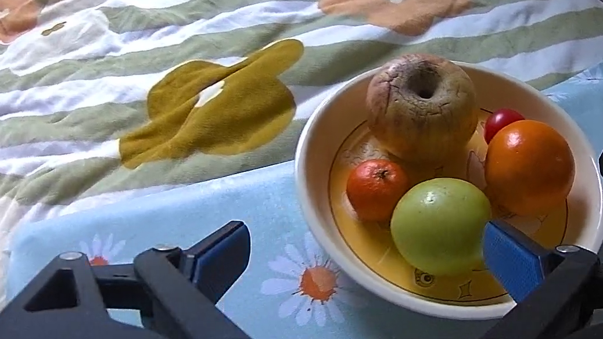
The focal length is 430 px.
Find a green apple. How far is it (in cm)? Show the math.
Pixel: (438, 220)
Edge pixels: (430, 273), (448, 177)
Apparent size = sqrt((448 - 430)^2 + (273 - 177)^2) = 98 px
Real size ≈ 5.0 cm
Depth = focal length * real size / apparent size = 430 * 5.0 / 98 = 21.9 cm
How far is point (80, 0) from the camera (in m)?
0.761
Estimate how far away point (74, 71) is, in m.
0.638
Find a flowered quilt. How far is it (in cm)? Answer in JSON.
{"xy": [139, 68], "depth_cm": 65.0}
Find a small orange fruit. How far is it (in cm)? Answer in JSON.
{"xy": [529, 160], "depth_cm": 23.6}
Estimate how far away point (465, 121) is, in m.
0.257
